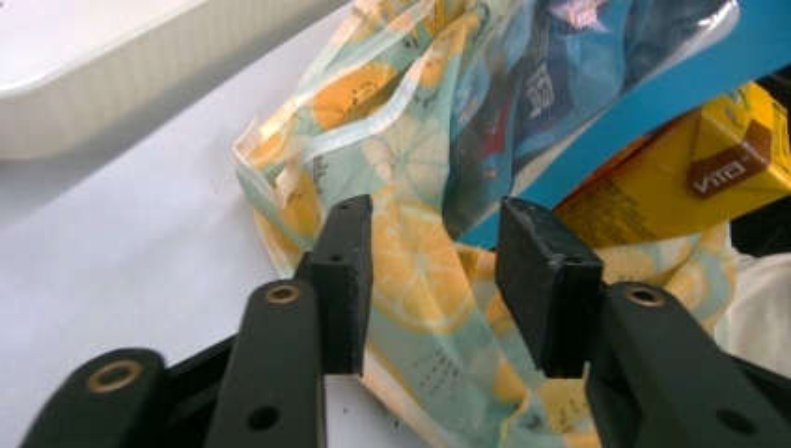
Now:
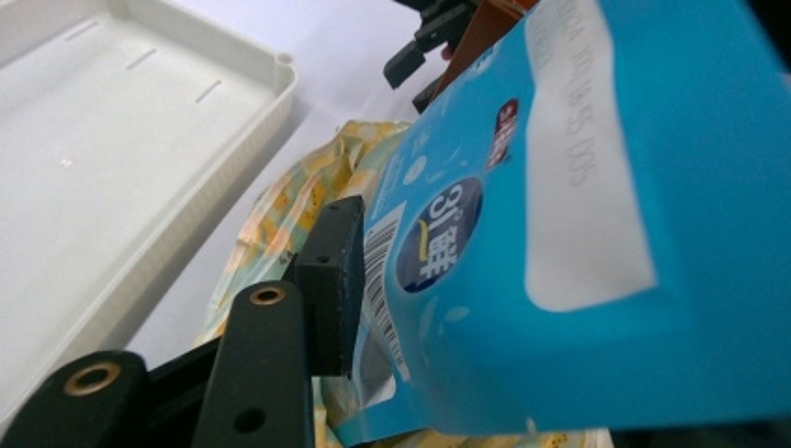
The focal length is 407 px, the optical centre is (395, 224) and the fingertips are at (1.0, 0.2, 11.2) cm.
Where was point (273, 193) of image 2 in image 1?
out of view
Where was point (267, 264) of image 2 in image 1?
[389, 39]
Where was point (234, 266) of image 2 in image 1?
[343, 38]
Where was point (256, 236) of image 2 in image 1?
[377, 10]
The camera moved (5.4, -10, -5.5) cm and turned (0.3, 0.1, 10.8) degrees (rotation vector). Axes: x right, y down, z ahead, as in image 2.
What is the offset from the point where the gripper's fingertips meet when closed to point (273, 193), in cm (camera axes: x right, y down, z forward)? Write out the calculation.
Match in image 1: out of view, so can't triangulate
Depth by eye ~ 27.3 cm
Right of the camera = (x - centre x) * depth / focal length = (273 - 395) * 27.3 / 407 = -8.2 cm
Down from the camera = (y - centre y) * depth / focal length = (193 - 224) * 27.3 / 407 = -2.1 cm
From the fingertips = (right, down, depth) - fingertips = (-8.2, -2.1, 27.3) - (1.0, 0.2, 11.2) = (-9.2, -2.3, 16.1) cm
Between the fingers? no
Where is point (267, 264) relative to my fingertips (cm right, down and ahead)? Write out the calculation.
Match in image 1: (389, 39)
Lens distortion: small
Corrected for the turn = (389, 39) rotated by (-0.3, -0.1, -10.8) degrees = (354, 46)
Disparity in y = 46 - 264 = -218 px
Pixels from centre = 46 - 224 = -178 px
Depth = (focal length * move down - pixels from centre * move ahead) / disparity = (407 * (-10) - (-178) * (-5.5)) / (-218) = (-4070 - 979) / (-218) = -5049 / (-218) = 23.2 cm
Right of the camera = (x - centre x) * depth / focal length = (267 - 395) * 23.2 / 407 = -7.3 cm
Down from the camera = (y - centre y) * depth / focal length = (264 - 224) * 23.2 / 407 = 2.3 cm
From the fingertips = (right, down, depth) - fingertips = (-7.3, 2.3, 23.2) - (1.0, 0.2, 11.2) = (-8.3, 2.1, 12.0) cm
Between the fingers? no
